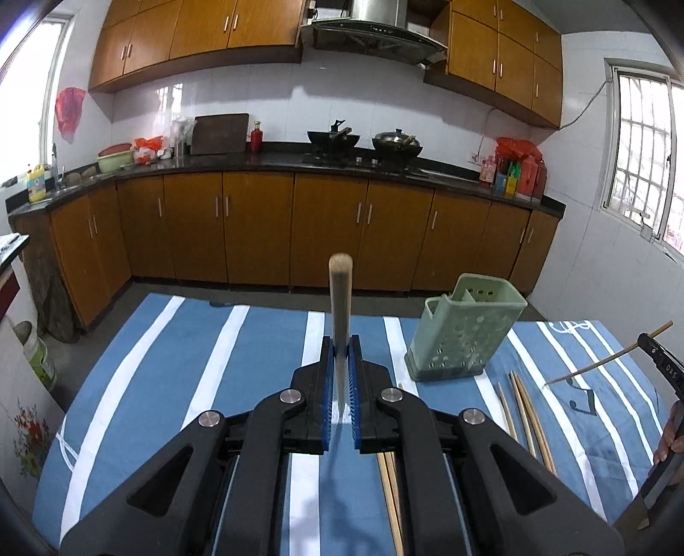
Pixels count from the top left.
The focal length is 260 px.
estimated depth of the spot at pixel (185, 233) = 4.3 ft.
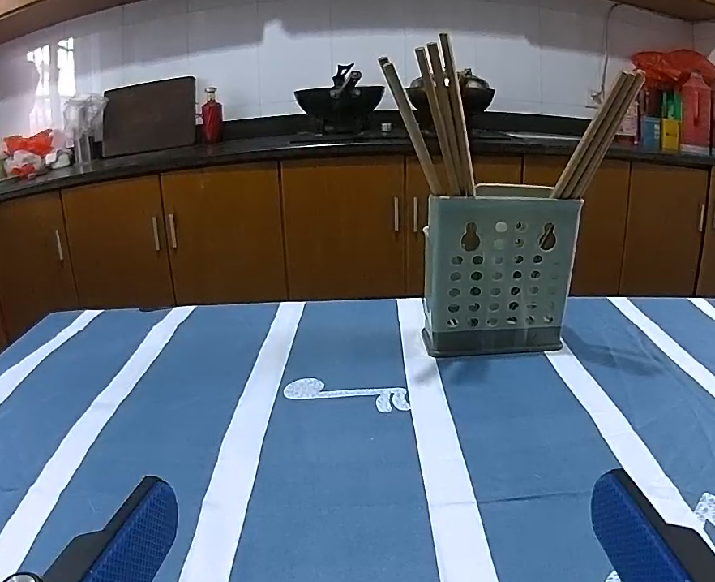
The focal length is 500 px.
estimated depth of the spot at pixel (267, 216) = 5.0 ft.
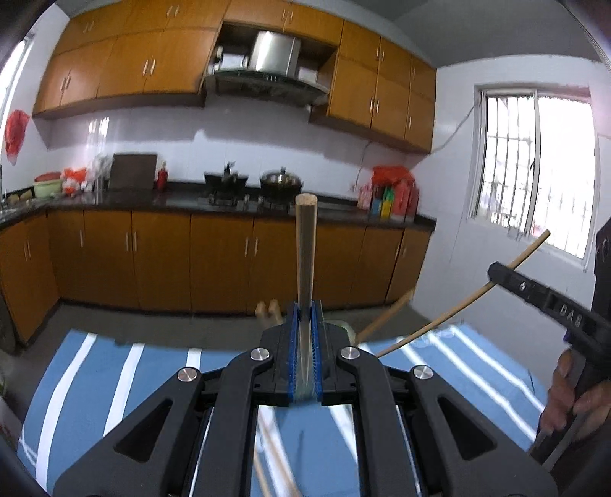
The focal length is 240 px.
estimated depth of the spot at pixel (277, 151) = 5.9 ft.
